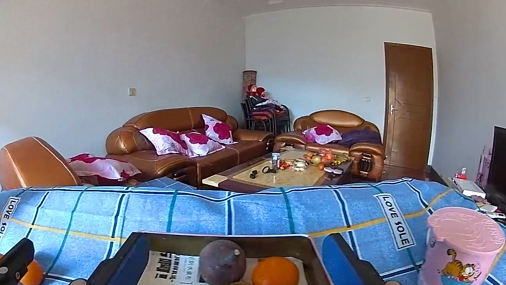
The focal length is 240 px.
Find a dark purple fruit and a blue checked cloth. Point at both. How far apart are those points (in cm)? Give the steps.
Dark purple fruit: pixel (221, 258), depth ≈ 21.8 cm
Blue checked cloth: pixel (76, 226), depth ≈ 28.5 cm
Difference in the image plane ≈ 21.7 cm
Depth difference = 28.5 - 21.8 = 6.7 cm
Total distance = √(difference in the image plane² + depth difference²) = √(21.7² + 6.7²) = 22.7 cm
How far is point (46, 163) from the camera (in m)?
0.88
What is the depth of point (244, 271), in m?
0.23
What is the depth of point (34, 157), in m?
0.87
